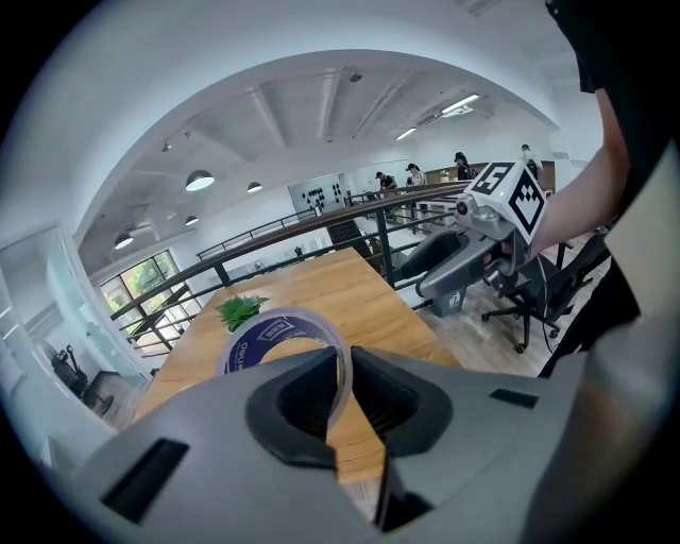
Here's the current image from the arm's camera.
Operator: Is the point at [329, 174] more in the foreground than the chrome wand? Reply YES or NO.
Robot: Chrome wand not visible.
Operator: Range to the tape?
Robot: Roughly 13cm.
